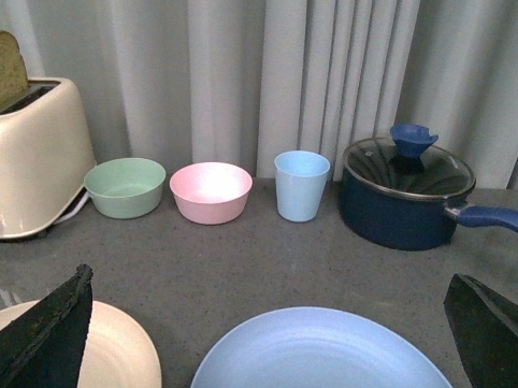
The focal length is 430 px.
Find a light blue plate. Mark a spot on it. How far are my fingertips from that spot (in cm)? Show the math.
Where the fingertips would meet: at (263, 286), depth ≈ 10.0 cm
Light blue plate: at (332, 379), depth ≈ 38.1 cm
Ahead = object depth − fingertip depth = 38.1 − 10.0 = 28.1 cm
Right of the fingertips ≈ 8.4 cm
Down from the fingertips ≈ 14.8 cm
Total distance = √(ahead² + right² + down²) = √(28.1² + 8.4² + 14.8²) = 32.9 cm
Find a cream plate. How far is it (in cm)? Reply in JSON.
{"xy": [117, 362], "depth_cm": 38.7}
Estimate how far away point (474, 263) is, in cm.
52.7
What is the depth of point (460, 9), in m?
0.555
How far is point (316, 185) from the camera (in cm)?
56.3
